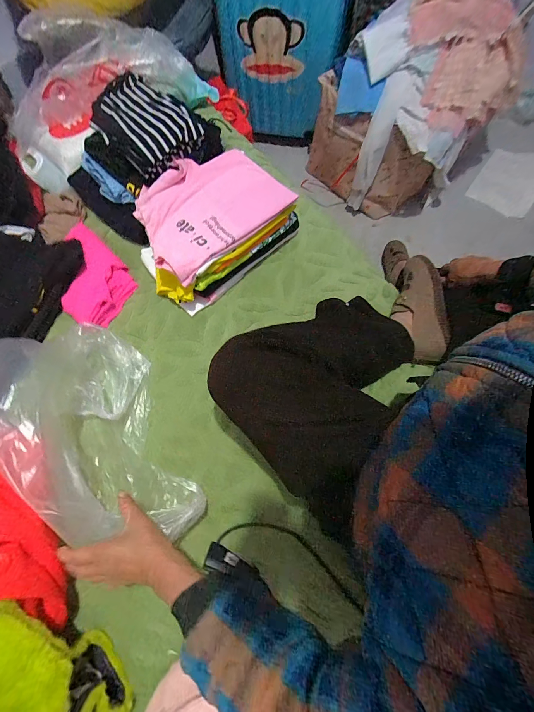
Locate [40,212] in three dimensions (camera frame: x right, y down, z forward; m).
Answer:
(-0.550, -0.346, 0.643)

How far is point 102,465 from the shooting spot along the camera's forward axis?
52.6cm

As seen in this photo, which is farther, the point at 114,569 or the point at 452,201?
the point at 452,201

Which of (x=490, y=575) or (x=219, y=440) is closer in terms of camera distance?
(x=490, y=575)

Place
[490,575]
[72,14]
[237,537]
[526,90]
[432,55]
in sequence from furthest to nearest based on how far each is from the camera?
[526,90], [432,55], [72,14], [237,537], [490,575]

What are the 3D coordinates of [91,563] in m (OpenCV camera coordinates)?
(-0.224, 0.257, 0.367)

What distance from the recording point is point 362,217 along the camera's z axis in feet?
3.83

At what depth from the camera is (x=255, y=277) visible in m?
0.61

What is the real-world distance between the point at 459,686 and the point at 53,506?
1.396 feet

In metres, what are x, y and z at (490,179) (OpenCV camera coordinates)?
(0.801, -0.652, 1.136)

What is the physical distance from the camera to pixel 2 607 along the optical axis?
0.36 metres

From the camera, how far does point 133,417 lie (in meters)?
0.54

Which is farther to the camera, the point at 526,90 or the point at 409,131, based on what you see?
the point at 526,90

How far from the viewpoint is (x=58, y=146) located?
2.064 feet

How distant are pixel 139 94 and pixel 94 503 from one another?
761 mm

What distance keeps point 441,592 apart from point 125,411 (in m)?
0.52

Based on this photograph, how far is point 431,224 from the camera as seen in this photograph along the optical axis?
117.8cm

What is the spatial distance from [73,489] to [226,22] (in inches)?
52.81

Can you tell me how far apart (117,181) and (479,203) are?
1247 millimetres

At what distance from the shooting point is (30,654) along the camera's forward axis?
0.35 meters

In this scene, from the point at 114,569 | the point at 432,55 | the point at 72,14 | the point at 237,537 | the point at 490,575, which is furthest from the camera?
the point at 432,55

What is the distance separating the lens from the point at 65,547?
37.6 centimetres

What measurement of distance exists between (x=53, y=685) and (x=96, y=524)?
0.546ft
